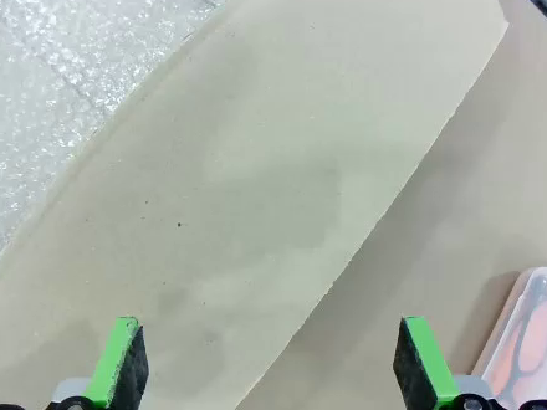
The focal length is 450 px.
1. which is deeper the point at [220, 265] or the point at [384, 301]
The point at [384, 301].
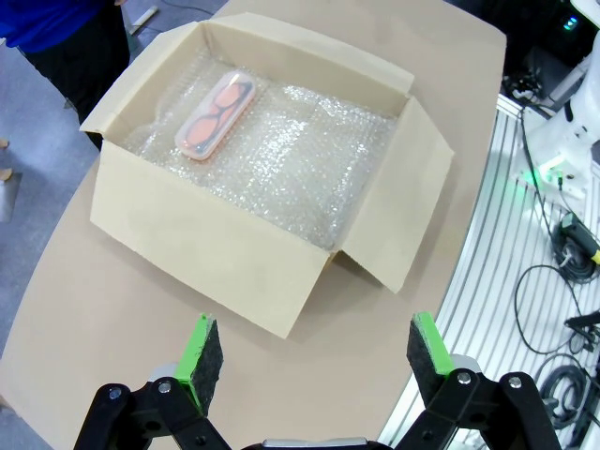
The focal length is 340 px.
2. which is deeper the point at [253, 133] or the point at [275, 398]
The point at [253, 133].
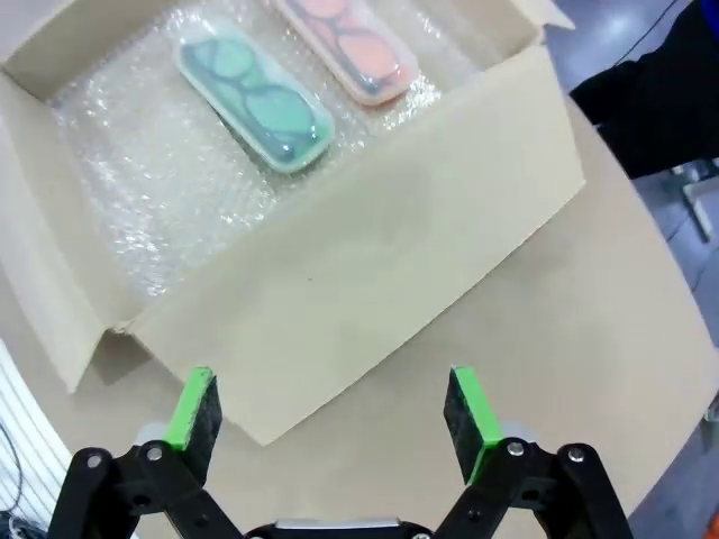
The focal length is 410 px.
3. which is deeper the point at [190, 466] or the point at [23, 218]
The point at [23, 218].
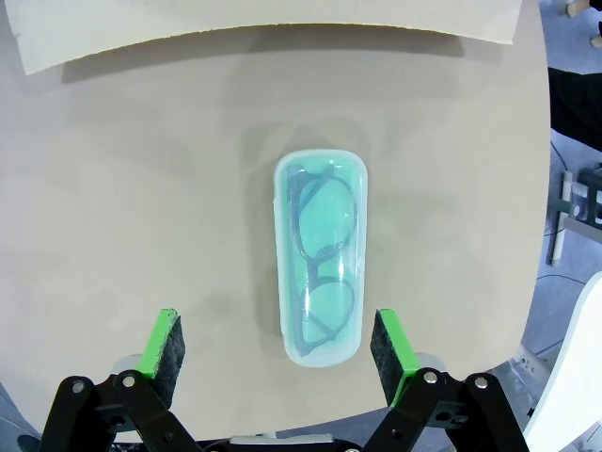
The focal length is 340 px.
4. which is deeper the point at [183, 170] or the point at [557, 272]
The point at [557, 272].
